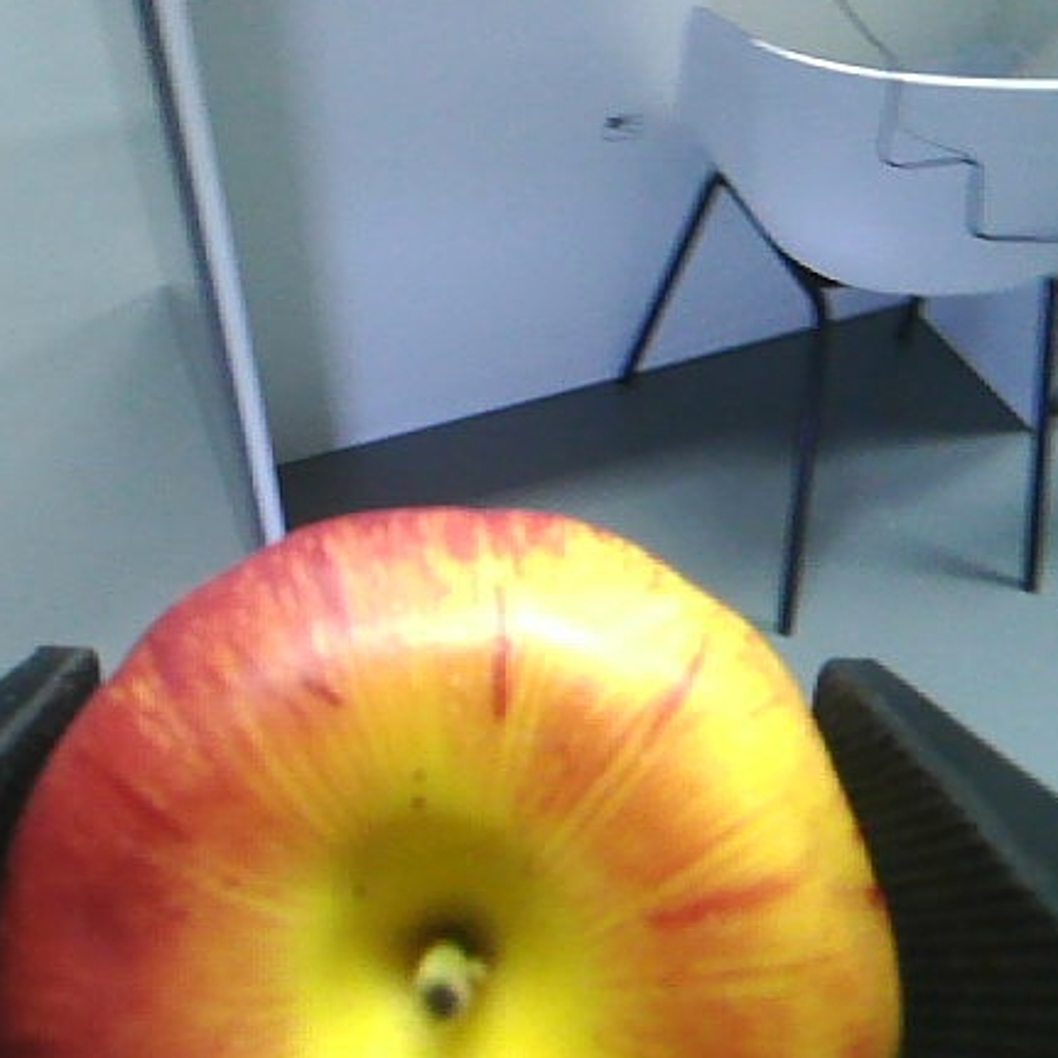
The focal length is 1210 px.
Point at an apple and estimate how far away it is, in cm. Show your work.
Position in the image: (452, 789)
Edge pixels: (38, 786), (838, 786)
Size in pixels = 838 - 38 = 800 px
Real size ≈ 6.4 cm
Depth = focal length * real size / size in pixels = 1210 * 6.4 / 800 = 9.7 cm
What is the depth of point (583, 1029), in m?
0.089
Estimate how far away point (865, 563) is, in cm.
165.5
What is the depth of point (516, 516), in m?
0.110
